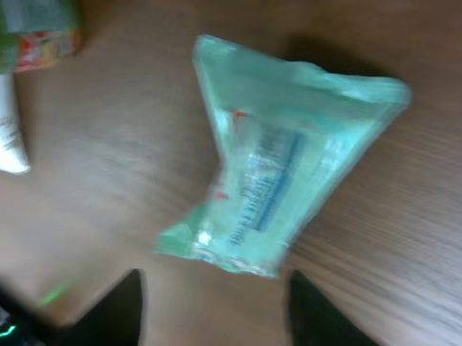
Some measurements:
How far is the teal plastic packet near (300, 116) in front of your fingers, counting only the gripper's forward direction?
approximately 4.8 cm
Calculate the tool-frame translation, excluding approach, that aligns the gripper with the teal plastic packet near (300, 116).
3.5 cm to the right; 4.0 cm up
